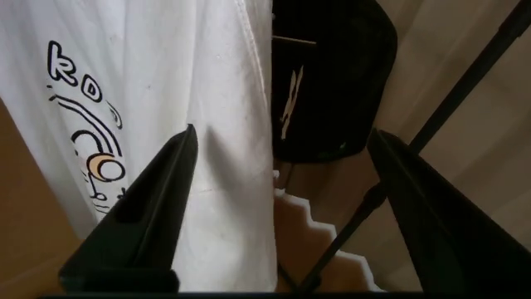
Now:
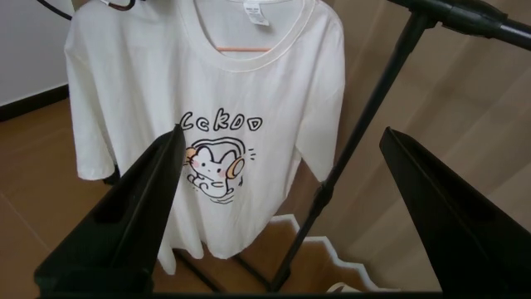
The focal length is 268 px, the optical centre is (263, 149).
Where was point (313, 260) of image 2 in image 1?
[346, 277]
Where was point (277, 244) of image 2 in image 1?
[311, 251]
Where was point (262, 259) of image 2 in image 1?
[293, 262]
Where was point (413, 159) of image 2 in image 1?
on the gripper
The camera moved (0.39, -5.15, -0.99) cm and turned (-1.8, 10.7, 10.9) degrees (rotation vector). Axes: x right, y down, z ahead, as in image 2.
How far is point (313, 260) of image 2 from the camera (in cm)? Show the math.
Same point in image 1: (346, 277)
Lens distortion: small
Corrected for the turn = (346, 277) rotated by (1.8, -10.7, -10.9) degrees = (313, 249)
Shift in y = 249 - 260 = -11 px
Pixels from centre = 249 - 149 = 100 px
Depth = (focal length · move down - pixels from centre · move ahead) / shift = (268 · (-5.15) - 100 · (-0.99)) / (-11) = (-1380.2 - (-99)) / (-11) = -1281.2 / (-11) = 116.5 cm
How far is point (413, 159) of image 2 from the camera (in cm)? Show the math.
Same point in image 1: it moves with the camera, so can't triangulate
Depth by eye ≈ 11.4 cm
